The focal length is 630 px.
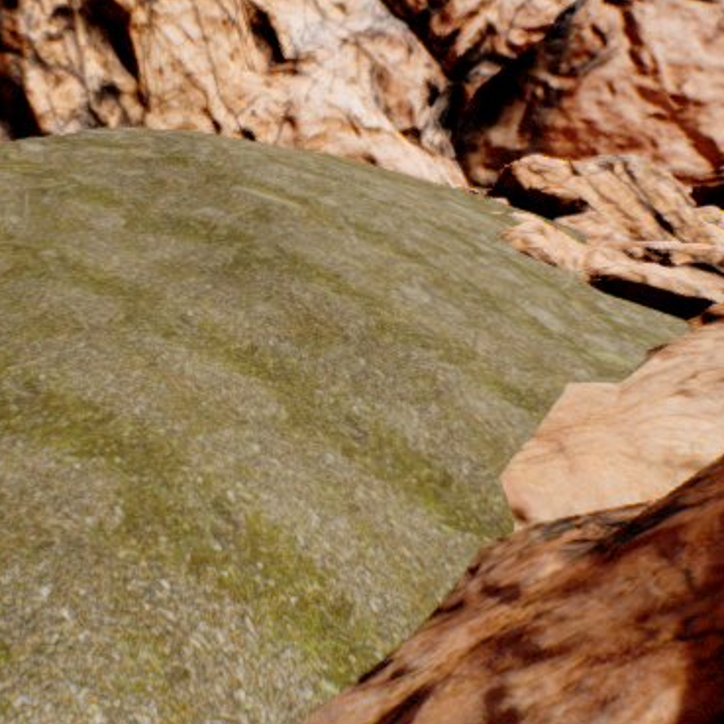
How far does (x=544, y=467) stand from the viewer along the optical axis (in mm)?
9143

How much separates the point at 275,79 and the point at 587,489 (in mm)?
25621

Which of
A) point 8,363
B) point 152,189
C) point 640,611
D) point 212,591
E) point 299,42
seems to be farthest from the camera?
point 299,42

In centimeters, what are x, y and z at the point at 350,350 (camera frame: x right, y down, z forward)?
(-24, -22, 1024)

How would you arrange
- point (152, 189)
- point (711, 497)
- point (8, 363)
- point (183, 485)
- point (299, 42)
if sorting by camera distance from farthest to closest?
point (299, 42) → point (152, 189) → point (8, 363) → point (183, 485) → point (711, 497)

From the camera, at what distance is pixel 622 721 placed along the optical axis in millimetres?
3035

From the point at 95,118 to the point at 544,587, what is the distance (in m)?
20.7

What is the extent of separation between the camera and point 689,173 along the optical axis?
125 ft

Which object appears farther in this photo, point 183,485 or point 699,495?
point 183,485

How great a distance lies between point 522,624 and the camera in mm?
4755

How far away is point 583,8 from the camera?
36.7 metres

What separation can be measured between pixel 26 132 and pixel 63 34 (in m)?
3.65

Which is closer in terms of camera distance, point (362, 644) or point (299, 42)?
point (362, 644)

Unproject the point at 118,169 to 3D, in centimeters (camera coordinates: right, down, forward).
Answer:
(-662, -524, 1585)

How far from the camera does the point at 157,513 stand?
19.7ft

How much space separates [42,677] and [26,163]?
15.3 meters

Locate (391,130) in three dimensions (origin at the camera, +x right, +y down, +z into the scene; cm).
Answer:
(135, -1134, 3019)

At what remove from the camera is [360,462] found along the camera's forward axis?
325 inches

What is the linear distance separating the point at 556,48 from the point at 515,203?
16.0 meters

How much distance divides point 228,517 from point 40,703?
2.42 metres

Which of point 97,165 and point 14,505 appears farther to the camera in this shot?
point 97,165

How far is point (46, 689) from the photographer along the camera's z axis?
167 inches

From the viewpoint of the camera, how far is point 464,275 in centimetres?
1447
